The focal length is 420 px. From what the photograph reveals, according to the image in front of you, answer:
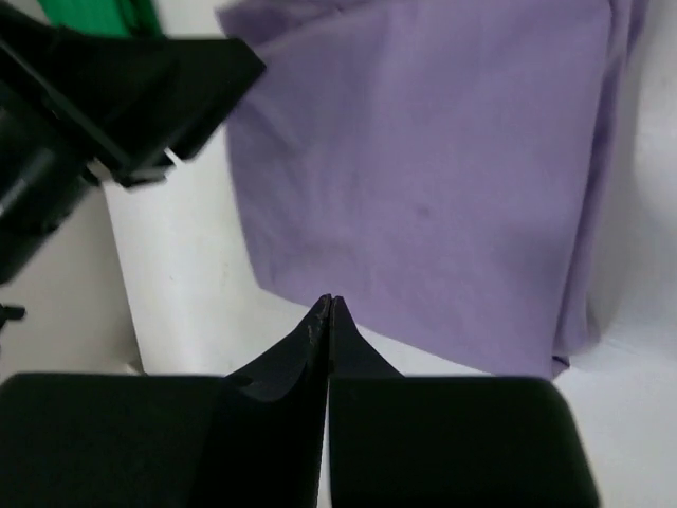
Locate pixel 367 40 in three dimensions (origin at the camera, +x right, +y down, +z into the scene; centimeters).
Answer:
(1.2, -12.5, 24.5)

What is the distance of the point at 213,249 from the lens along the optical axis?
45.1 centimetres

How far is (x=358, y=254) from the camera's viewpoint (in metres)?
0.279

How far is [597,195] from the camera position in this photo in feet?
0.584

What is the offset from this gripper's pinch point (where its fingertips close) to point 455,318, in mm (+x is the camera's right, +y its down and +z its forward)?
(68, 19, 89)

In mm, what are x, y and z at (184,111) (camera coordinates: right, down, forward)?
(-81, -69, 204)

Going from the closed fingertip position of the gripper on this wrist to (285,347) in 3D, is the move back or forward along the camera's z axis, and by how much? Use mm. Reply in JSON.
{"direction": "back", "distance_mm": 51}

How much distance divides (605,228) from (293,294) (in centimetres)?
21.9

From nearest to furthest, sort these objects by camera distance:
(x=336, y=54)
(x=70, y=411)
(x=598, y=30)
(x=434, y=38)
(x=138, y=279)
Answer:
(x=70, y=411) < (x=598, y=30) < (x=434, y=38) < (x=336, y=54) < (x=138, y=279)

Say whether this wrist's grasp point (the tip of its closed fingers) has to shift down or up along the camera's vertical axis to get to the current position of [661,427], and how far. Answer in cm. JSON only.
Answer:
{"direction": "down", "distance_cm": 6.7}

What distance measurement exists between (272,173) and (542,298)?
20.1 centimetres

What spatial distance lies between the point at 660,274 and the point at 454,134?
118 millimetres

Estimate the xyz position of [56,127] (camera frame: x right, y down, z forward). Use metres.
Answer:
(-0.141, -0.060, 0.198)

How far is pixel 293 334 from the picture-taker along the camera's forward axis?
0.107 m

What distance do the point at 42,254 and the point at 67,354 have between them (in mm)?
183

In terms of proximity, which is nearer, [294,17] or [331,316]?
[331,316]

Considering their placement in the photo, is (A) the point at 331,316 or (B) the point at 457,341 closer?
(A) the point at 331,316

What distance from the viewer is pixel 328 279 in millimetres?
301

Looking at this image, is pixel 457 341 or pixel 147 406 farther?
pixel 457 341

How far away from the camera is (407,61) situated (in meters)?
0.234

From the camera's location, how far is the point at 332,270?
0.972 ft

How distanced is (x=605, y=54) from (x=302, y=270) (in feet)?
0.740

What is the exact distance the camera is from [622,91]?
17.5 cm

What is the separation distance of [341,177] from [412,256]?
0.073m

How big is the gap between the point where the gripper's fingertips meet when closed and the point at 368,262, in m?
0.127

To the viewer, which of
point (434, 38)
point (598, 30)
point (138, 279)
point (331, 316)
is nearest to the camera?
point (331, 316)

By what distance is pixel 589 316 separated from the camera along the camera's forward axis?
0.689ft
